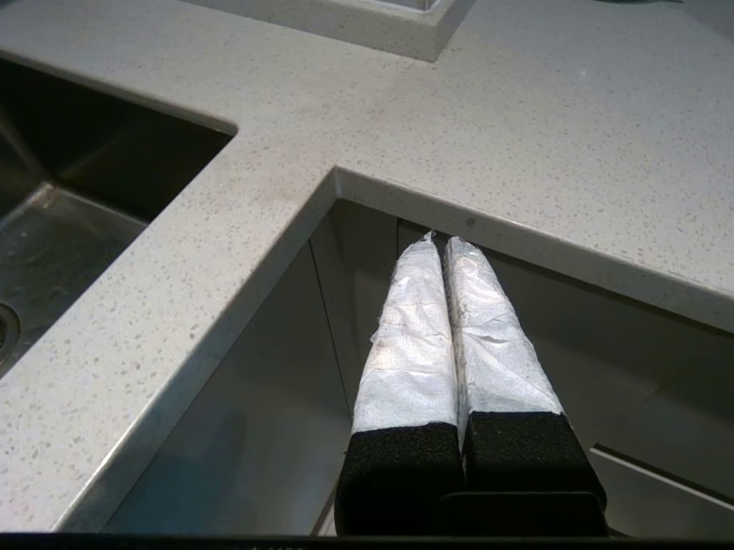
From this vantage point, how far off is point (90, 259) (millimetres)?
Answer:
Looks like 673 mm.
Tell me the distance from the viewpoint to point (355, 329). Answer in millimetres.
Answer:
Its depth is about 716 mm.
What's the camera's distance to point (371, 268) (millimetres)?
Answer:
Somewhere near 572 mm.
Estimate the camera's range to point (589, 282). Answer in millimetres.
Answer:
389 mm from the camera.
